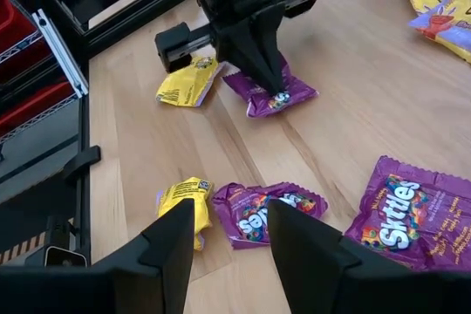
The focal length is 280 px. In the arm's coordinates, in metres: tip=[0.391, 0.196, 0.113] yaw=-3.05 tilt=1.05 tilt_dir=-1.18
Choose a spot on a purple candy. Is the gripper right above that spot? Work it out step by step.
Purple candy: at (266, 105)
Spot straight below the gripper: (299, 274)
Error right in the picture: about -0.001 m
Error up in the picture: about 0.156 m
Picture right, in the arm's axes = (cos(yaw), sin(yaw)) = (cos(-3.05), sin(-3.05)) = (-0.996, -0.091)
Picture up, in the arm's axes = (-sin(yaw), cos(yaw)) = (0.091, -0.996)
Move = error right * picture right + error up * picture up = -0.001 * (-0.996, -0.091) + 0.156 * (0.091, -0.996) = (0.015, -0.155) m
Target = tip + move = (0.391, 0.196) + (0.015, -0.155) = (0.406, 0.041) m
Distance to move = sqrt(0.015^2 + (-0.155)^2) = 0.156 m
Lined up (within 0.02 m)? 0.156 >= 0.02, so no
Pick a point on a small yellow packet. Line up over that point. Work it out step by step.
Small yellow packet: at (194, 188)
Spot straight below the gripper: (299, 274)
Error right in the picture: about -0.070 m
Error up in the picture: about 0.071 m
Picture right, in the arm's axes = (cos(yaw), sin(yaw)) = (cos(-3.05), sin(-3.05)) = (-0.996, -0.091)
Picture up, in the arm's axes = (-sin(yaw), cos(yaw)) = (0.091, -0.996)
Move = error right * picture right + error up * picture up = -0.070 * (-0.996, -0.091) + 0.071 * (0.091, -0.996) = (0.076, -0.064) m
Target = tip + move = (0.391, 0.196) + (0.076, -0.064) = (0.467, 0.132) m
Distance to move = sqrt(0.076^2 + (-0.064)^2) = 0.099 m
Lined up already (within 0.02 m)? 0.099 >= 0.02, so no
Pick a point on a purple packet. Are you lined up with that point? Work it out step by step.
Purple packet: at (241, 201)
Spot straight below the gripper: (299, 274)
Error right in the picture: about -0.032 m
Error up in the picture: about 0.056 m
Picture right, in the arm's axes = (cos(yaw), sin(yaw)) = (cos(-3.05), sin(-3.05)) = (-0.996, -0.091)
Picture up, in the arm's axes = (-sin(yaw), cos(yaw)) = (0.091, -0.996)
Move = error right * picture right + error up * picture up = -0.032 * (-0.996, -0.091) + 0.056 * (0.091, -0.996) = (0.037, -0.053) m
Target = tip + move = (0.391, 0.196) + (0.037, -0.053) = (0.428, 0.143) m
Distance to move = sqrt(0.037^2 + (-0.053)^2) = 0.065 m
Lined up (within 0.02 m)? 0.065 >= 0.02, so no
